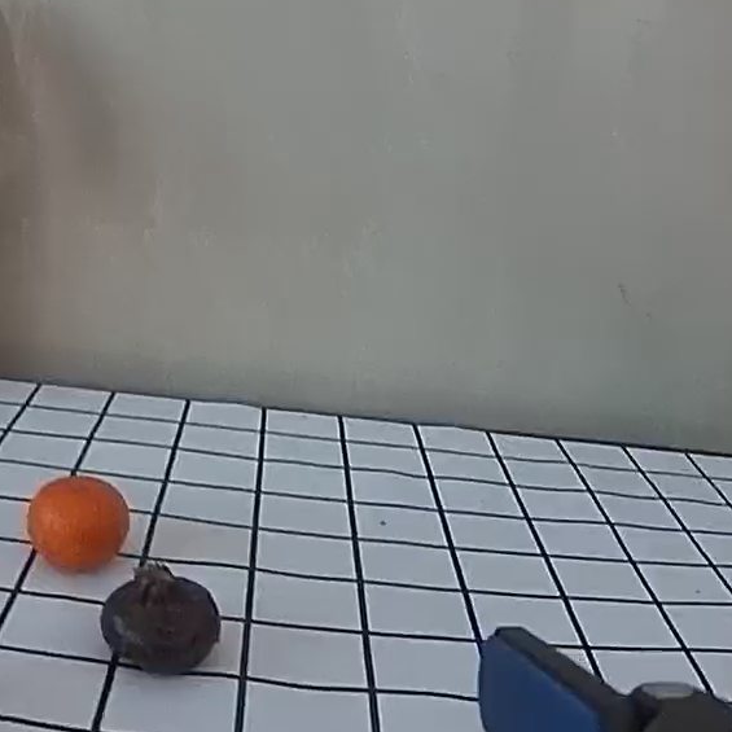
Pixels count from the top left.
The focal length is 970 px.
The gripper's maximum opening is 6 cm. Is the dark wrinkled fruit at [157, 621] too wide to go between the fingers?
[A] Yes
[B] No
B
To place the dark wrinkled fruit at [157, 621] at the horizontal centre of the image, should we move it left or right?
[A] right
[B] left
A
